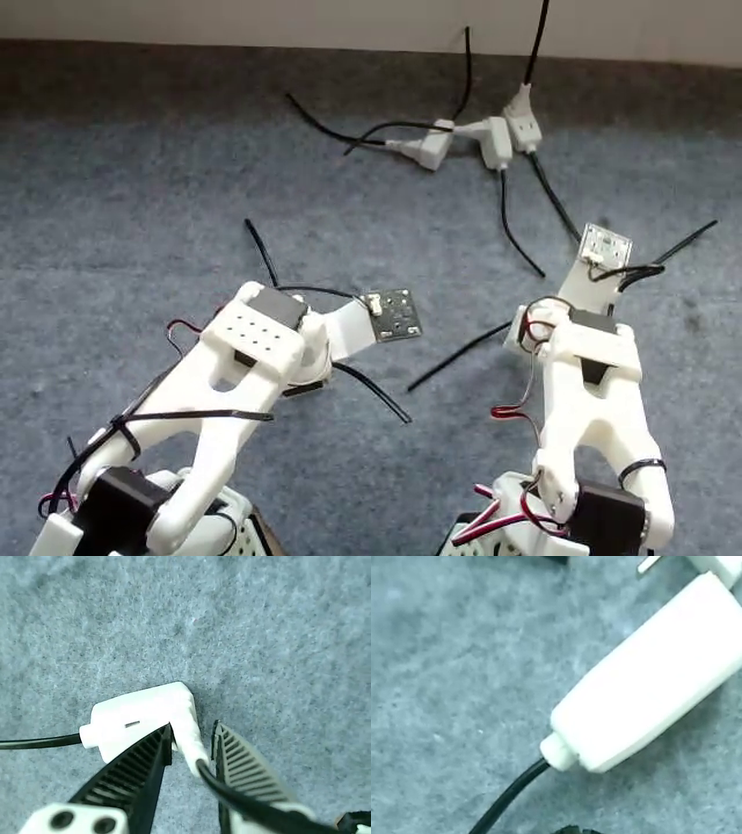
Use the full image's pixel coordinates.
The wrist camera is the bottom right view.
**Question:** is the oblong white socket at column 654, row 688 thinner than 40 mm across
**Answer:** Yes

**Question:** What's the depth to the oblong white socket at column 654, row 688? No need to be exact.
**Answer:** 96 mm

**Question:** What is the length of the oblong white socket at column 654, row 688 at its widest or tallest, whichever is longer? No need to be exact.
**Answer:** 57 mm

